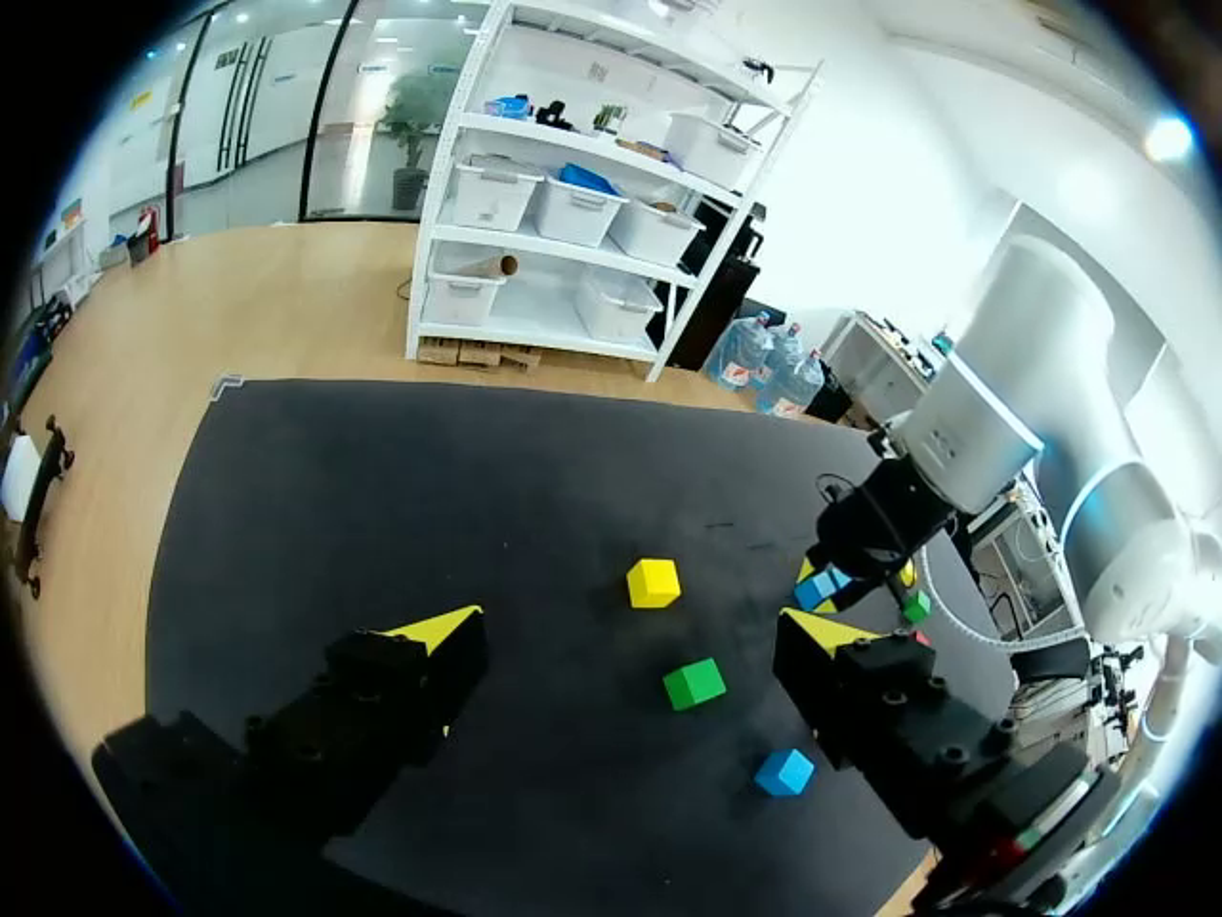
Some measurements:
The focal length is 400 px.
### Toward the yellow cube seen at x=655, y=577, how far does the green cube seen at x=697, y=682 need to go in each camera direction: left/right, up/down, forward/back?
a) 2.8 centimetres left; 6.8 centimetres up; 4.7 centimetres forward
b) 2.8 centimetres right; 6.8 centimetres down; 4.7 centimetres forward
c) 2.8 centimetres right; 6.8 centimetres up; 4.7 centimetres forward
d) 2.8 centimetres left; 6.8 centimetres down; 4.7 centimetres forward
a

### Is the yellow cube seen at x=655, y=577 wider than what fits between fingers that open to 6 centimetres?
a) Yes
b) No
b

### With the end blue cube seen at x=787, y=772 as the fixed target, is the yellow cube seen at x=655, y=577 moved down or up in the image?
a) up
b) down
b

